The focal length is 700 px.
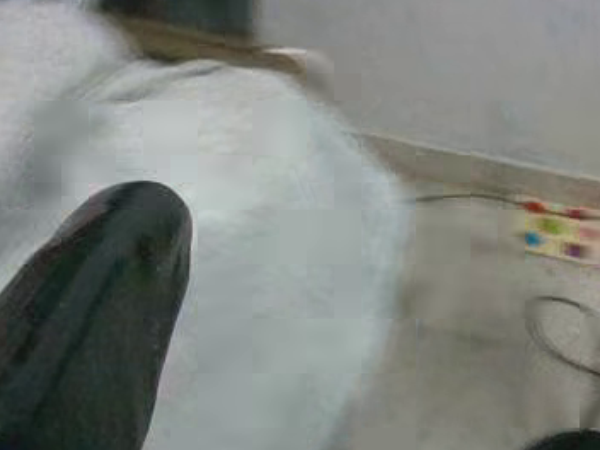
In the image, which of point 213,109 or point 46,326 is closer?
point 46,326

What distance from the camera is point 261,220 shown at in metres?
0.24

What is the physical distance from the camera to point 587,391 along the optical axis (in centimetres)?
104.4

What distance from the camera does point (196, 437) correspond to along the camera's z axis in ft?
0.71

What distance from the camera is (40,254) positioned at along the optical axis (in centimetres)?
8.1

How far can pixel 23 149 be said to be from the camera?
0.20m

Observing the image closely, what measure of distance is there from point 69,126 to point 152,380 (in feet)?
0.51

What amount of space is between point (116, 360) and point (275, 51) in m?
0.31

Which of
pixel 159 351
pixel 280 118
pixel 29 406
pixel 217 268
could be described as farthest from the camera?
pixel 280 118

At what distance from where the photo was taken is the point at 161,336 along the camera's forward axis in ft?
0.31

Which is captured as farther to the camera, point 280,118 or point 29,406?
point 280,118

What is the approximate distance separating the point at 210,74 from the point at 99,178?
0.09 meters

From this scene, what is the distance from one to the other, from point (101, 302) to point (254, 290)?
0.541 feet

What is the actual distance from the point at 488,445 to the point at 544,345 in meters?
0.23

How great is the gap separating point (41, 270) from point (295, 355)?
0.583ft

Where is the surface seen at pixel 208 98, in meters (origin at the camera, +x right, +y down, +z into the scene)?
(-0.035, -0.050, 0.270)

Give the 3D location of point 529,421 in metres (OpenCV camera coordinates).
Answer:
(0.333, 0.287, 1.000)

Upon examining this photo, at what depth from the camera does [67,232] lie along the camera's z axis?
85 millimetres

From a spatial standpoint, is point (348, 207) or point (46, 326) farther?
point (348, 207)

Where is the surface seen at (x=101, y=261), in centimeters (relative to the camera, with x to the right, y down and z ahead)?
(-2.2, 0.4, 7.8)

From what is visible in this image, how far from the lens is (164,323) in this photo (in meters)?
0.10

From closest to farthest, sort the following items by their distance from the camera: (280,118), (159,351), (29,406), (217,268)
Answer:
1. (29,406)
2. (159,351)
3. (217,268)
4. (280,118)

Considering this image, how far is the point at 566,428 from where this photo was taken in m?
0.99
